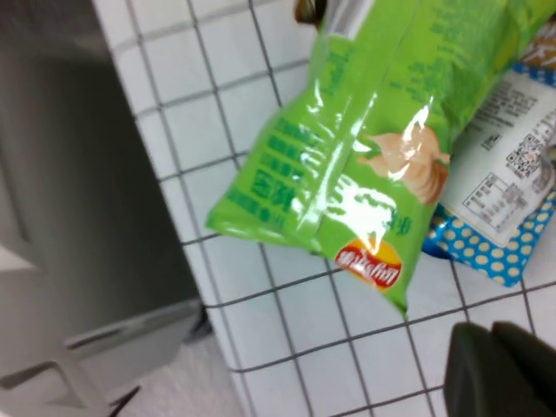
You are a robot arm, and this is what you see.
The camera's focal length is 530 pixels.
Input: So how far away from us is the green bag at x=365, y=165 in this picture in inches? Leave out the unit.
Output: 11.0
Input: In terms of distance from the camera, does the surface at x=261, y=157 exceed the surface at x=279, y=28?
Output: No
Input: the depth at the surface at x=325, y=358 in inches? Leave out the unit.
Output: 14.6
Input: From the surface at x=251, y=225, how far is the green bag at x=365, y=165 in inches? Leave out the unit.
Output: 2.9
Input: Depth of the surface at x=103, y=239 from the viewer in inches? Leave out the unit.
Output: 21.9
